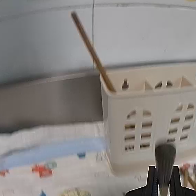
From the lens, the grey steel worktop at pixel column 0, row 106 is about 35.2 centimeters away.
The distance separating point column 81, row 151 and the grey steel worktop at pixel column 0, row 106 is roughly 16.7 centimeters.
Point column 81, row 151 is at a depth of 35.8 centimeters.
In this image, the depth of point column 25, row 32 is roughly 32.9 centimeters.
